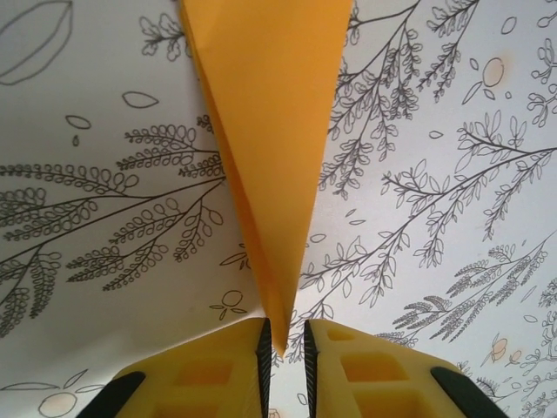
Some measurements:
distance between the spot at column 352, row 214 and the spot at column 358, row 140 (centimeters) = 2.3
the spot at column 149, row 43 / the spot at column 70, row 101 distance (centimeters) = 2.0
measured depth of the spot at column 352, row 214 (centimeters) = 10.5
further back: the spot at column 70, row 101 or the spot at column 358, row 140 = spot at column 358, row 140
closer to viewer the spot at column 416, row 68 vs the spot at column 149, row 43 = spot at column 149, row 43
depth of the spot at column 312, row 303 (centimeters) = 11.1
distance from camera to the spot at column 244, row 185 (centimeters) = 8.5
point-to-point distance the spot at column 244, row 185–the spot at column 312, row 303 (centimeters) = 4.9
